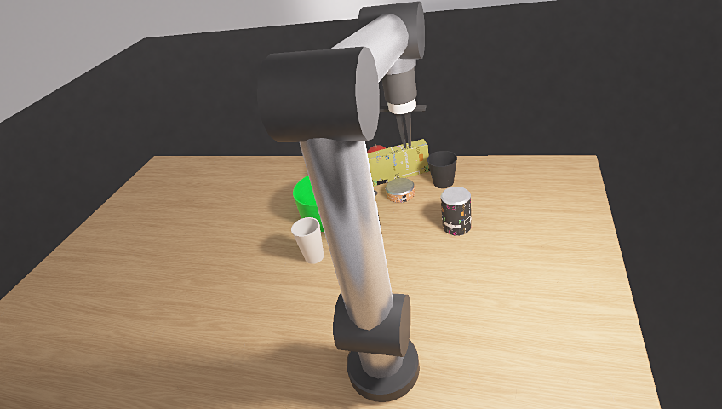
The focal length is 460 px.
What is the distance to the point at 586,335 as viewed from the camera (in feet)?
2.962

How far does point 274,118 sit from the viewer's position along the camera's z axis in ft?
1.726

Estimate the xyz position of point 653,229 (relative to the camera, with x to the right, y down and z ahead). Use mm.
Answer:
(1336, 115, 2089)

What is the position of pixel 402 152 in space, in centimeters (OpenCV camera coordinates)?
(12.4, -15.4, 136.8)

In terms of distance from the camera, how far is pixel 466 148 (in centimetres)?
286.7

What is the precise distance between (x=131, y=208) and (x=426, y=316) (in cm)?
108.8

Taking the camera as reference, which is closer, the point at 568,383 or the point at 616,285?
the point at 568,383

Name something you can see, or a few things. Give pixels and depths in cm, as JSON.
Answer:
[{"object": "box", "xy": [398, 162], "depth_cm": 138.5}, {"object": "cup", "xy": [309, 241], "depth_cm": 112.9}, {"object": "can", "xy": [455, 210], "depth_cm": 112.7}]

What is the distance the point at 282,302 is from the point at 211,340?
178mm

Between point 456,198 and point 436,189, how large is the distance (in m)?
0.228

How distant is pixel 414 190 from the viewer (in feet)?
4.368

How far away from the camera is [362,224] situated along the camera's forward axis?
63.5cm

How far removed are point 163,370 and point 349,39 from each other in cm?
80.3

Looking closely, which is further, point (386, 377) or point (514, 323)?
point (514, 323)

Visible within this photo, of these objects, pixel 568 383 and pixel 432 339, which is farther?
pixel 432 339

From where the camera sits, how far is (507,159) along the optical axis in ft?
4.640

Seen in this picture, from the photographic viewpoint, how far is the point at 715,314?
5.600 feet

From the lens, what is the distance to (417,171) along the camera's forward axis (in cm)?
142.0
